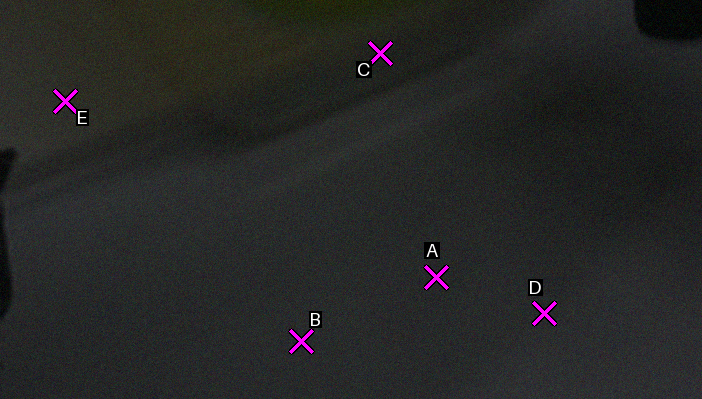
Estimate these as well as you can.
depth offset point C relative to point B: 2.2 in
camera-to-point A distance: 8.4 in
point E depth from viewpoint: 7.5 in
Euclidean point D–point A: 1.1 in
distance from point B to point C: 3.7 in
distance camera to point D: 8.6 in
